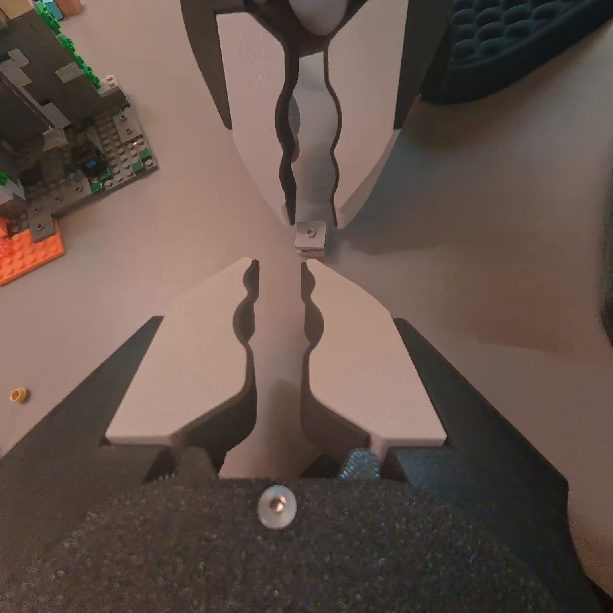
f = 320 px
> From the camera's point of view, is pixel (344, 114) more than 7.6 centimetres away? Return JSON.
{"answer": true}
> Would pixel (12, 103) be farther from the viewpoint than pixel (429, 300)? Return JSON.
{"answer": true}
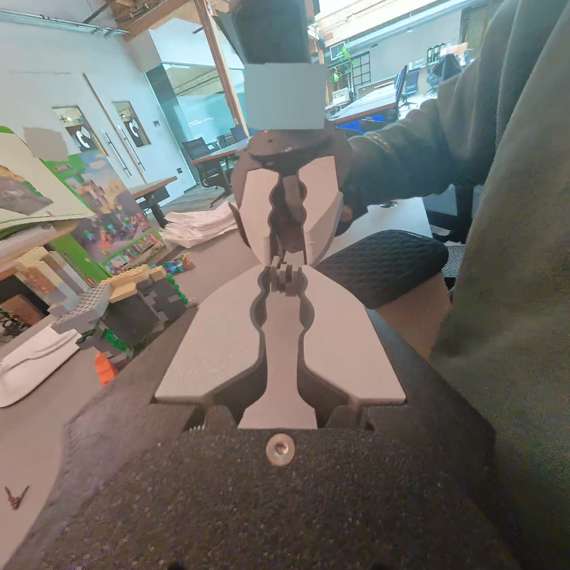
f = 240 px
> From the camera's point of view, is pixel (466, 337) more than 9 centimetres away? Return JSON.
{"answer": true}
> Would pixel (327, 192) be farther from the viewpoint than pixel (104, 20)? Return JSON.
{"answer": false}
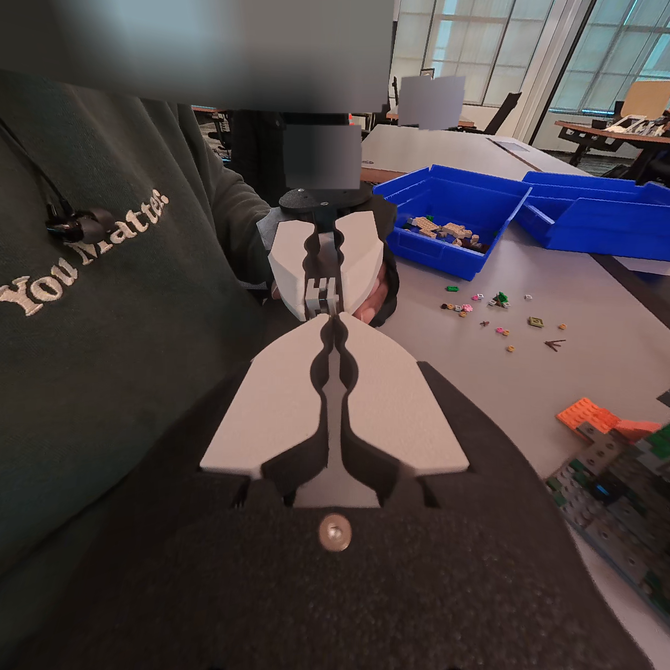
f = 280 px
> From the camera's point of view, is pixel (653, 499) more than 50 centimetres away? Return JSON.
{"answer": false}
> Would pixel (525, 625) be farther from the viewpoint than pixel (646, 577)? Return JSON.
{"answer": false}
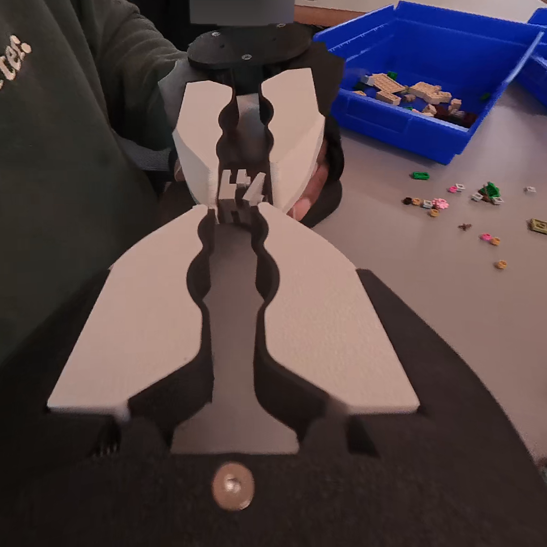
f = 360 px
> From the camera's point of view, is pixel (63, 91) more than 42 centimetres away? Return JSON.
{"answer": false}
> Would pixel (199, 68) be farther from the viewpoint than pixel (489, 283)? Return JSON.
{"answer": false}
